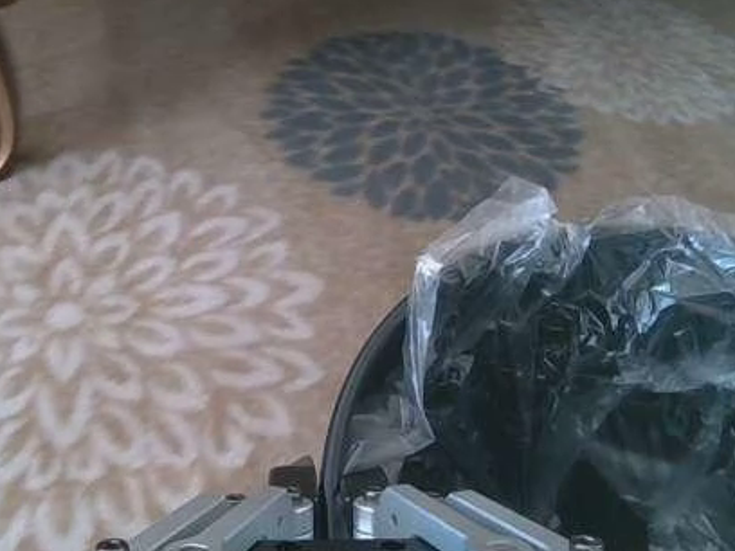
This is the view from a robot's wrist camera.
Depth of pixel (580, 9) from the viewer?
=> 108.7cm
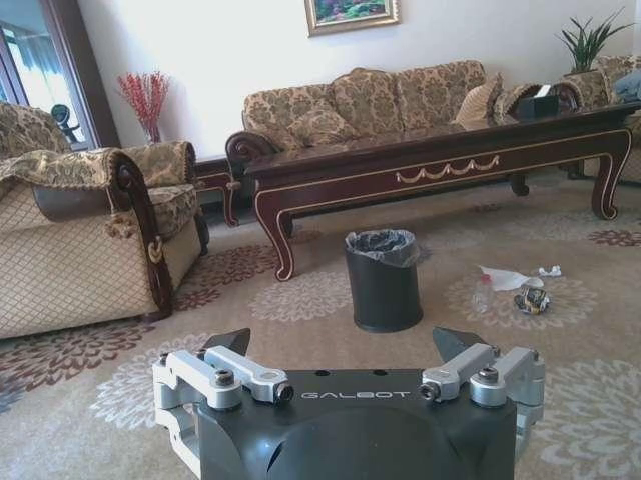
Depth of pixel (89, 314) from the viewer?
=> 148.4cm
